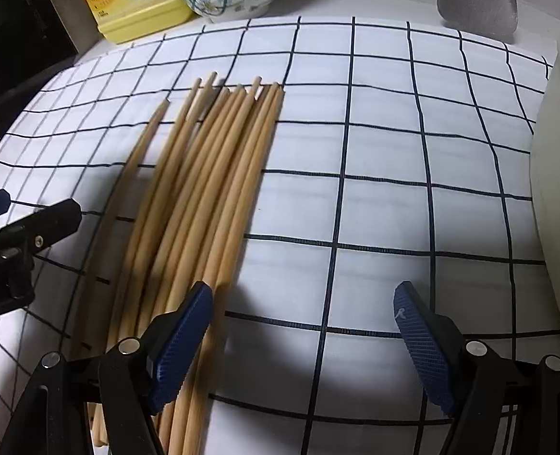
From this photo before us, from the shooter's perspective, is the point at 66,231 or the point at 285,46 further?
the point at 285,46

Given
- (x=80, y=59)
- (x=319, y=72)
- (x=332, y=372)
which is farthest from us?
(x=80, y=59)

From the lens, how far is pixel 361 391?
104 mm

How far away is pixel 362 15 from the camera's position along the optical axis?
24.1 cm

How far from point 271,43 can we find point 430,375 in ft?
0.801

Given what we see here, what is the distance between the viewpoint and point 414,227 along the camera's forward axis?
13.1 centimetres

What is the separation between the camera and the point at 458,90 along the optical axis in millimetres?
169

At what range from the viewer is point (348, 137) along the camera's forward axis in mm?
161

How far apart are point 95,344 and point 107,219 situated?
0.246ft

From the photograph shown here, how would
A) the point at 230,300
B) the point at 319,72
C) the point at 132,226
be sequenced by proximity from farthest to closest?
the point at 319,72
the point at 132,226
the point at 230,300

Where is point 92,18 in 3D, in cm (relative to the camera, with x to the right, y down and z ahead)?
(-30.8, -32.4, 30.7)

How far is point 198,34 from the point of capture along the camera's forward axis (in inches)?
9.06

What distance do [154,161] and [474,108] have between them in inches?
8.64

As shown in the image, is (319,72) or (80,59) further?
(80,59)

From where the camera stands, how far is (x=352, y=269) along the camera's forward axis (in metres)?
0.128

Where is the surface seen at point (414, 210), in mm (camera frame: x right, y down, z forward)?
(66, -8, 135)

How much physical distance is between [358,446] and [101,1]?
458 mm

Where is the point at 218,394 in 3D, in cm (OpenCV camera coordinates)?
(-2.8, 7.2, 11.1)

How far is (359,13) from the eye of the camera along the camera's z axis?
244 mm

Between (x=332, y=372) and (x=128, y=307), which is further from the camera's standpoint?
(x=128, y=307)

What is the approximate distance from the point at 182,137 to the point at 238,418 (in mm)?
160

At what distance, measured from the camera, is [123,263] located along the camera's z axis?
0.473 ft

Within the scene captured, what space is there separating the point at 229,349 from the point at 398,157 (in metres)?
0.130
